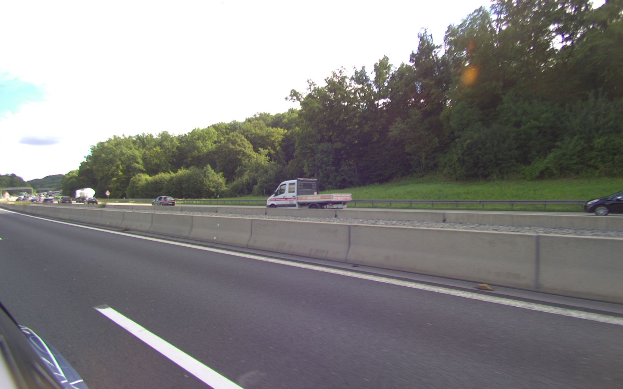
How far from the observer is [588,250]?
4678 millimetres

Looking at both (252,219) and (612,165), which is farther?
(612,165)

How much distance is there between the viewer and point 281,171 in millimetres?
63844

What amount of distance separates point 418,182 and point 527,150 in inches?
531

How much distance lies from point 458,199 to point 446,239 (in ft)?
91.2

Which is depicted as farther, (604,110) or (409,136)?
(409,136)

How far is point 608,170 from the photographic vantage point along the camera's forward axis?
31.8m

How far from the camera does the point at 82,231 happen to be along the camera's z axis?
15.3 metres

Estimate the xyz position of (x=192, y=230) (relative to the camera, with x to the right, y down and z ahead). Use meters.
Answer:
(-4.17, 1.33, 11.83)

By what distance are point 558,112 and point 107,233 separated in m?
44.9

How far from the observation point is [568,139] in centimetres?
3314

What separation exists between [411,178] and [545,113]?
18.5 m

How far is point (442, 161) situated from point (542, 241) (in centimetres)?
4487

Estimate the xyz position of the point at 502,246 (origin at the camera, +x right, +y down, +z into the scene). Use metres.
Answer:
(3.23, 0.85, 5.34)

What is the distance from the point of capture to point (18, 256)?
884cm

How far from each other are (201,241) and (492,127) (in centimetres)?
4286

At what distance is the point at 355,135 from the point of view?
53169 mm

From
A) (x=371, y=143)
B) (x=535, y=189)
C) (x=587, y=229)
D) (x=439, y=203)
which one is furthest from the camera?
(x=371, y=143)

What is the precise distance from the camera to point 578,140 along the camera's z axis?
32.5 m

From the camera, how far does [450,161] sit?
44696mm

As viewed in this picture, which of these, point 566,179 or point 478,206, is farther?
point 566,179

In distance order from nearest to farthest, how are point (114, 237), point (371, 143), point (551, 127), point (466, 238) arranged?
point (466, 238) → point (114, 237) → point (551, 127) → point (371, 143)

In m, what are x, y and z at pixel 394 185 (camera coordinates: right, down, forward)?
(12.81, -1.05, 47.07)
